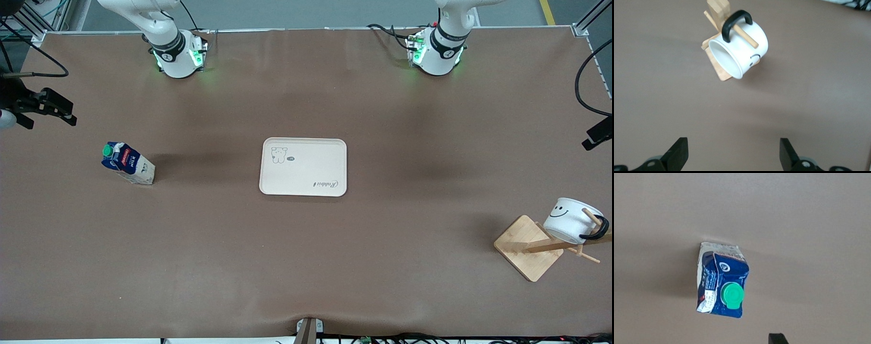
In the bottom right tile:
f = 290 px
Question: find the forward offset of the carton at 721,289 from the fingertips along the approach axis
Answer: About 0.237 m.

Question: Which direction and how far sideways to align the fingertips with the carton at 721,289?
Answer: About 0.041 m right, I think.

